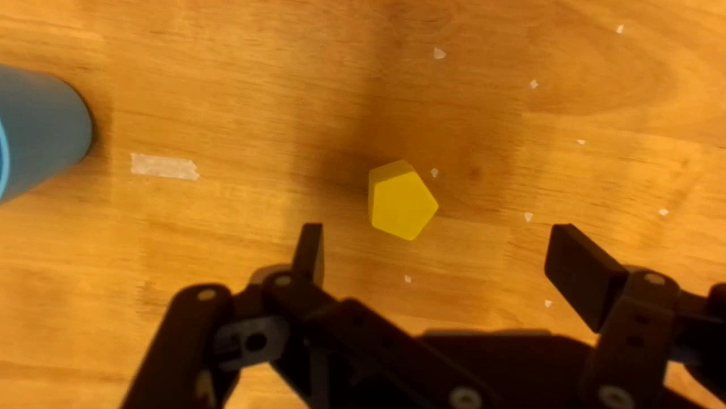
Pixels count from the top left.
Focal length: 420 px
(1) Depth check: which is nearer the camera, point 567,389 or point 92,143?
Solution: Point 567,389 is closer to the camera.
(2) What distance is point 113,42 from the camera at, in mm? Roughly is fine.
Solution: I'd estimate 244 millimeters.
(3) Can you tell how far point 609,171 is from the camera, in mm? Roughly is fine.
Solution: Maybe 281 millimeters.
(4) What's the straight distance from point 207,117 over to point 567,389, in mm? Roughly is fine.
Solution: Roughly 238 millimeters in a straight line.
(5) Please report the distance between the lens and point 592,142. I need it in mm. Roughly is fine.
Solution: Close to 276 millimeters.
(6) Straight-line distance, point 113,42 to point 92,143, in mm? Roughly is fine.
Solution: I get 62 millimeters.
(7) Please give distance of point 592,142 from point 609,171. I need it in mm. Roughly is fine.
Solution: Around 24 millimeters.
(8) I want to know how far point 51,261 is from the camera. I need it in mm. Roughly is fine.
Solution: Roughly 275 millimeters.
